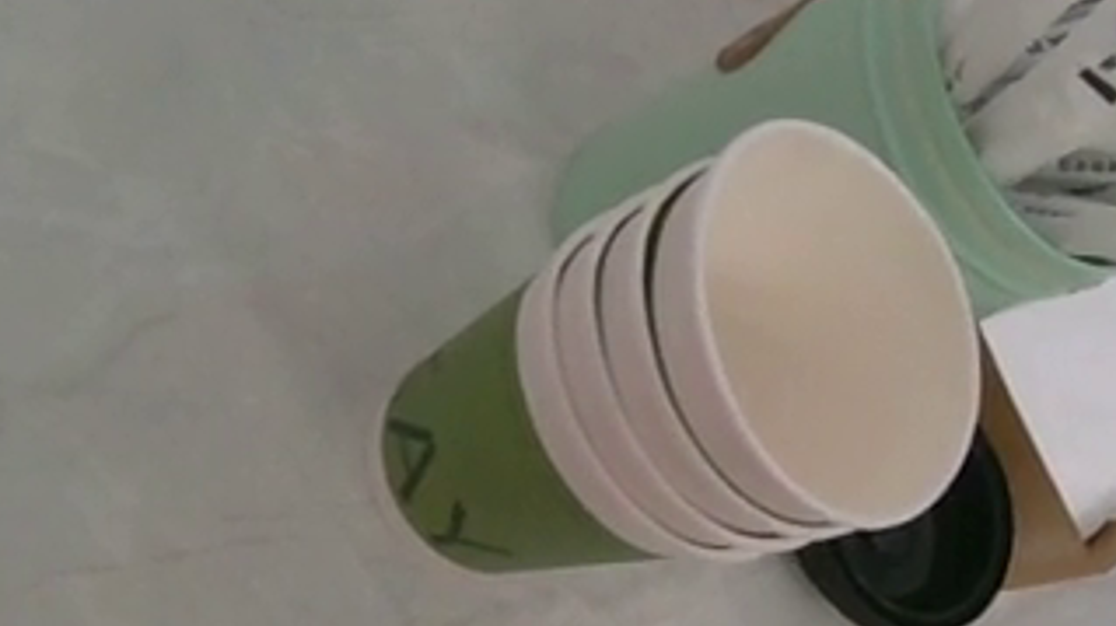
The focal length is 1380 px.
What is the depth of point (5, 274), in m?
0.333
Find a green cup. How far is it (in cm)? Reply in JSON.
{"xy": [477, 487], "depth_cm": 34.4}
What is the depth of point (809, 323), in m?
0.333
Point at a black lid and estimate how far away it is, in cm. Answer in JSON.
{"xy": [914, 578], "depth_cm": 50.3}
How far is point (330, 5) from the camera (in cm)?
40.8
